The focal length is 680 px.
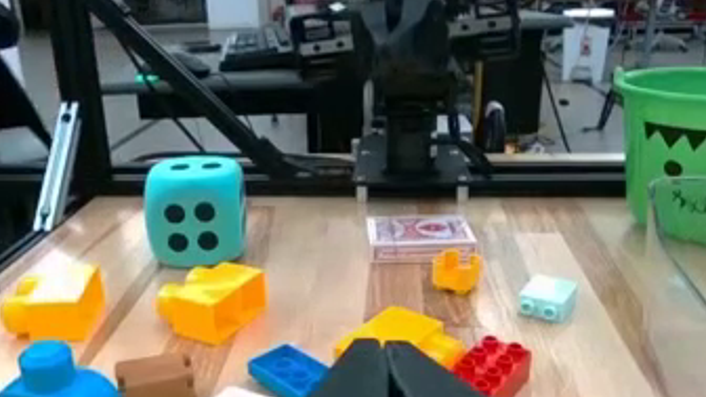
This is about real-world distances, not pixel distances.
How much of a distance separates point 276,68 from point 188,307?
2.669ft

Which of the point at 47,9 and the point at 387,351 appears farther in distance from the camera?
the point at 47,9

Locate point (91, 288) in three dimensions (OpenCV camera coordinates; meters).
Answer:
(-0.192, 0.066, 0.488)

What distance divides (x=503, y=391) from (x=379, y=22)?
0.978 feet

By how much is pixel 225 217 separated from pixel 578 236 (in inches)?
12.72

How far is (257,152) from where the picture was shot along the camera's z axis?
2.496 feet

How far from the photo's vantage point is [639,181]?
2.063 ft

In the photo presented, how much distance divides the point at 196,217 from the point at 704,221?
0.435 metres

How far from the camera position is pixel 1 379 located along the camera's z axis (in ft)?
1.375

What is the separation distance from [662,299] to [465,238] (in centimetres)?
16.1

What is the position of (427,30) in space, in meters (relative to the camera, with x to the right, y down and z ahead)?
(0.056, -0.128, 0.536)

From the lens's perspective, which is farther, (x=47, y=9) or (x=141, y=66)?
(x=141, y=66)

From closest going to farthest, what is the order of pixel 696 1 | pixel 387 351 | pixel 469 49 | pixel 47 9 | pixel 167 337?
pixel 387 351 < pixel 167 337 < pixel 469 49 < pixel 47 9 < pixel 696 1

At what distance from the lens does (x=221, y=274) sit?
19.56 inches

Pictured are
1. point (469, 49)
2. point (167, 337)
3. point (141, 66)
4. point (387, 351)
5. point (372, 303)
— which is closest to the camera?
point (387, 351)

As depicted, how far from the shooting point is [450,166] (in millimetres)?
758

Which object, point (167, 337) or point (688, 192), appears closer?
point (167, 337)

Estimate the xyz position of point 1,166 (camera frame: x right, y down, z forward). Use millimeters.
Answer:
(-434, -39, 823)

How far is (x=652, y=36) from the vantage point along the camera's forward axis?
417.8 centimetres

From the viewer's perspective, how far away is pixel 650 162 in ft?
1.990

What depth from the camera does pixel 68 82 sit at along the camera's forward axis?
2.395 ft

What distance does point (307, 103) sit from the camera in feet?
3.895

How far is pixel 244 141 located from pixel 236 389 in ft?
1.380
